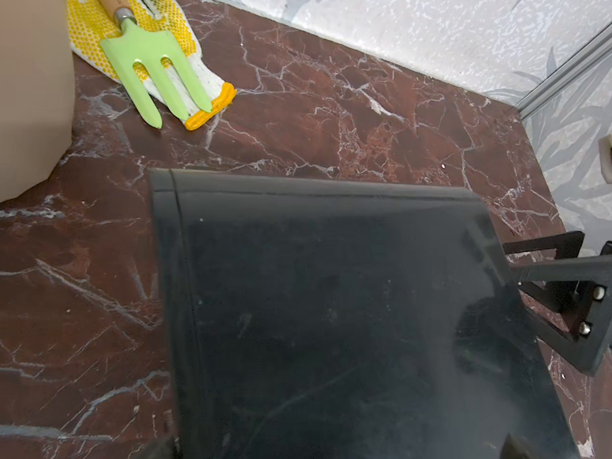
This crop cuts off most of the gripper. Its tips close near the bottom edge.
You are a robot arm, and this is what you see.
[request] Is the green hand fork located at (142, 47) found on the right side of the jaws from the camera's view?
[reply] No
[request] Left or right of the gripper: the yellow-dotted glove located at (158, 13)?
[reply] left
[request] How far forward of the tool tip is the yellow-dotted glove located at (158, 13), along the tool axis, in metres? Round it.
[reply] 0.36
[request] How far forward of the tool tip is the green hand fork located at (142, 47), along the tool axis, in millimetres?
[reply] 312
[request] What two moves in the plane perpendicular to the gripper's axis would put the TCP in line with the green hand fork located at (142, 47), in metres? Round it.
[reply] 0.19 to the left, 0.13 up
